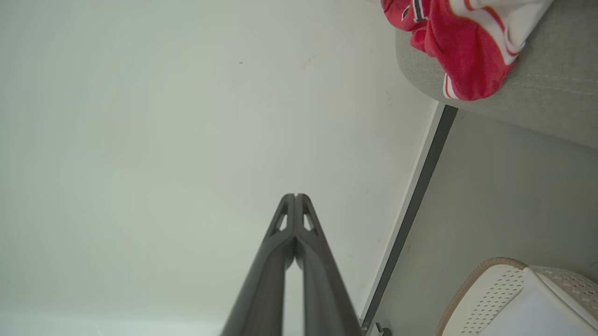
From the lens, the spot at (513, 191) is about 46 cm away.
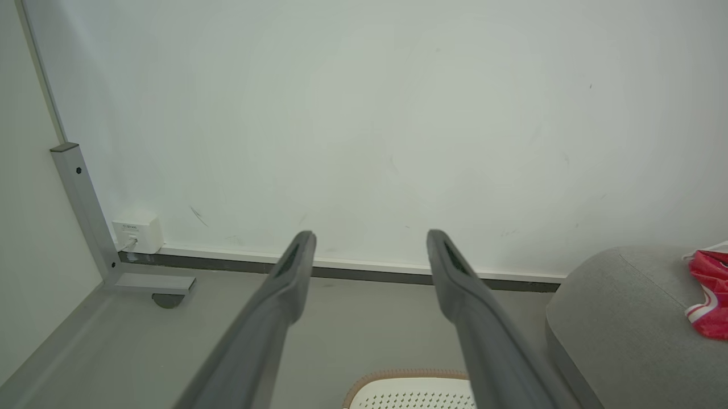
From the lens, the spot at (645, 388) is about 41 cm away.
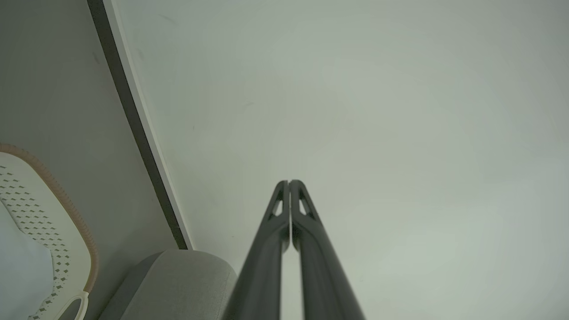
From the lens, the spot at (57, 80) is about 43 cm away.
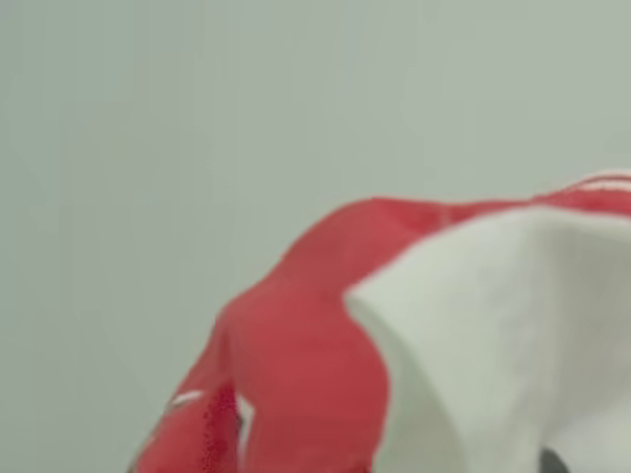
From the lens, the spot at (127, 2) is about 62 cm away.
